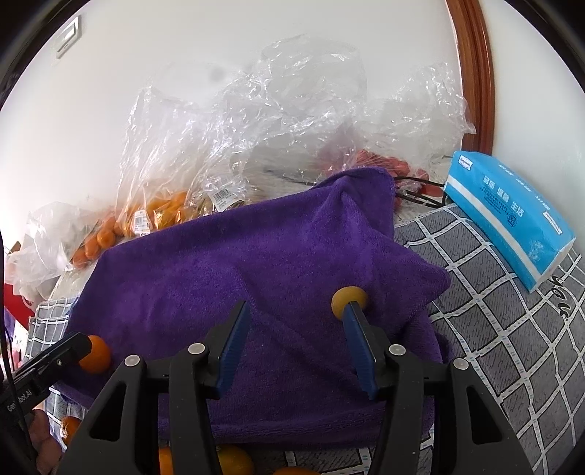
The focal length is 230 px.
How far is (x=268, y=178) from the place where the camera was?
0.832 ft

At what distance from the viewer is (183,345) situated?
15.3 cm

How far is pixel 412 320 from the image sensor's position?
109mm

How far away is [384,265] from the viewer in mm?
140

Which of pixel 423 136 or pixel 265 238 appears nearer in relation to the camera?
pixel 265 238

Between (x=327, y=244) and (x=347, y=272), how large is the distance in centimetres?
3.7

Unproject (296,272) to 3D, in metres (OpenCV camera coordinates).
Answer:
(-0.001, 0.020, 0.193)

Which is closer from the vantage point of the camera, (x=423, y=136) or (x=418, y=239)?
(x=418, y=239)

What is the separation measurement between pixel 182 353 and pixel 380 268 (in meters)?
0.125

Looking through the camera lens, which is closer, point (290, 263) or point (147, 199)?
point (290, 263)

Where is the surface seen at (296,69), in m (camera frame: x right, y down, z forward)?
(0.000, -0.153, 0.147)

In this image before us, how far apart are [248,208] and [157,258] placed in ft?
0.421

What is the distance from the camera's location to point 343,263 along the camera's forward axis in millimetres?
185

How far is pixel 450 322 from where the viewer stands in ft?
0.404

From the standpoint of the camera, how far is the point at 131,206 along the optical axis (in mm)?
298

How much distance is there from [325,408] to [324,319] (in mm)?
64

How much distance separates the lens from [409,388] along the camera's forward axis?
0.054 m

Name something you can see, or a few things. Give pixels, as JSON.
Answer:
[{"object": "small yellow fruit", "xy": [347, 298]}, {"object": "grey checked cloth", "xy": [512, 329]}, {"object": "blue tissue pack", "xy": [508, 216]}]
